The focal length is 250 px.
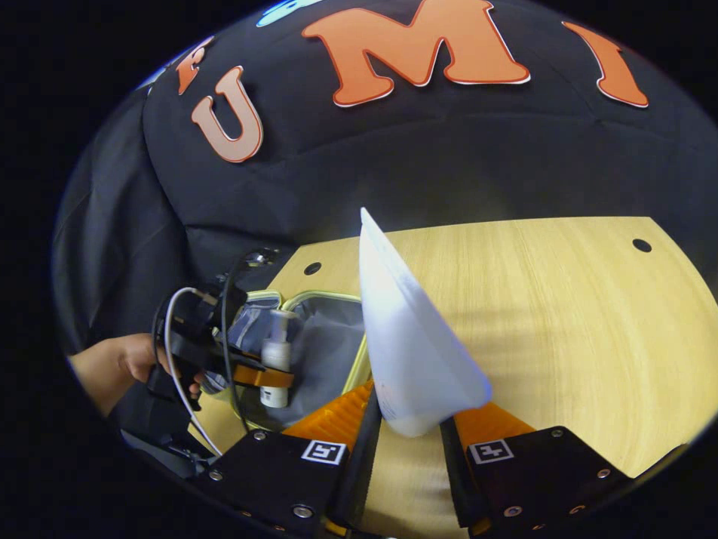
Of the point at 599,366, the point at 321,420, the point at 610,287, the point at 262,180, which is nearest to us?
the point at 321,420

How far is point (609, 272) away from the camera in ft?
0.92

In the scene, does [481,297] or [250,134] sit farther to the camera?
[250,134]

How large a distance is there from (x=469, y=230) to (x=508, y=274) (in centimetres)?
19.3

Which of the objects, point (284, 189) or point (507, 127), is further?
point (284, 189)

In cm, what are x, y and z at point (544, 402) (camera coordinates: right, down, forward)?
(23.2, 20.1, 20.0)

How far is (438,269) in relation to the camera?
0.48 m

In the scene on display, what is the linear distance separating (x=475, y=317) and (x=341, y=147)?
1.519ft

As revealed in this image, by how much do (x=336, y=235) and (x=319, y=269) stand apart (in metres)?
0.13

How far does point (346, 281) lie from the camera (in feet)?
1.90

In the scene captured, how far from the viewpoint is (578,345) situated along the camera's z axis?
23.1 centimetres

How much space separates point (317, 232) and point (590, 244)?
730mm

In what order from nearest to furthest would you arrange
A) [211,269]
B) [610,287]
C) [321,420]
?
1. [321,420]
2. [610,287]
3. [211,269]

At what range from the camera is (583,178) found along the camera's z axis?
0.31m

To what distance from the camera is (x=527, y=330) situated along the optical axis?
0.976 feet

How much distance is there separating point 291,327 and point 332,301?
107mm

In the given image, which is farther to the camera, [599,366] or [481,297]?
[481,297]

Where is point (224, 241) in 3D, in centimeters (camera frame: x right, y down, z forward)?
(-43.5, -10.3, 68.5)

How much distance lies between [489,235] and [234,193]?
715 mm

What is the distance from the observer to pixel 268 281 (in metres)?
0.80

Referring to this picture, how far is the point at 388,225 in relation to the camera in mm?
626

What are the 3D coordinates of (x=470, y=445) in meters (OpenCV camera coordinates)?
(0.036, 0.073, 0.058)

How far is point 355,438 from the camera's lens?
0.08m
